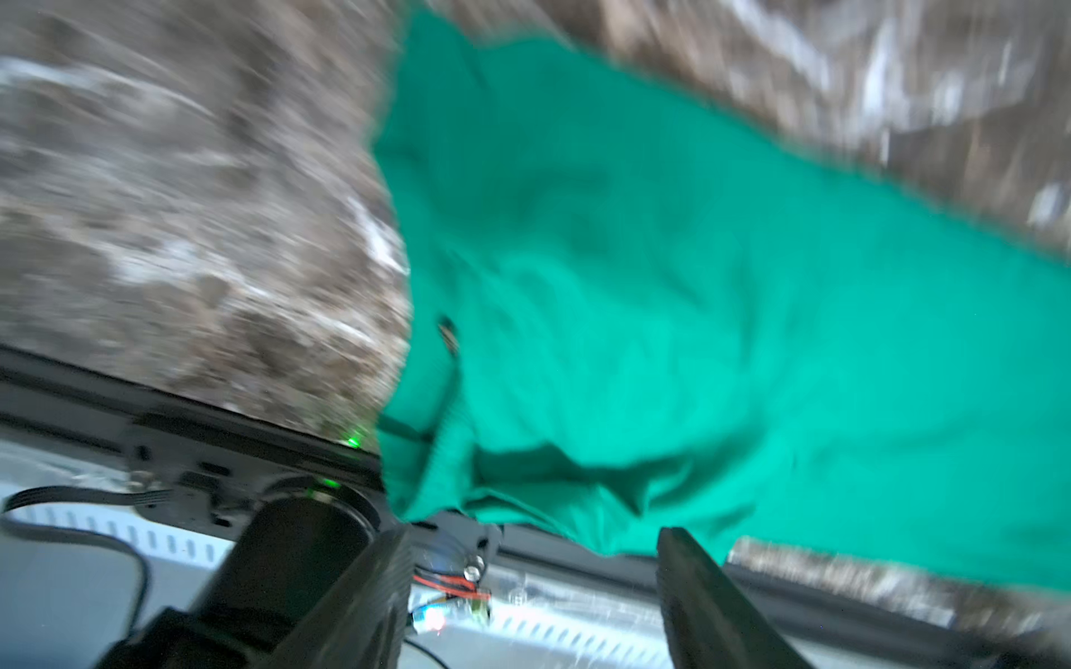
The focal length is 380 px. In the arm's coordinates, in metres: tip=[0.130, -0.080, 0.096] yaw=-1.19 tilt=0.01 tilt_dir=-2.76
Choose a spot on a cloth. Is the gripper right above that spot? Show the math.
Cloth: pixel (760, 352)
Spot straight below the gripper: (531, 371)
Gap right in the image ≈ 0.097 m
Gap up in the image ≈ 0.009 m
Image right, in the arm's axes = (cos(yaw), sin(yaw)) = (cos(-1.19), sin(-1.19)) = (0.372, -0.928)
Image up, in the arm's axes = (-sin(yaw), cos(yaw)) = (0.928, 0.372)
Move = gap right × image right + gap up × image up = 0.097 × (0.372, -0.928) + 0.009 × (0.928, 0.372) = (0.044, -0.087) m
Goal = tip + move = (0.130, -0.080) + (0.044, -0.087) = (0.174, -0.167) m
Length of the move = √(0.044² + (-0.087)²) = 0.097 m
Lined up (within 0.02 m)? 0.097 ≥ 0.02, so no
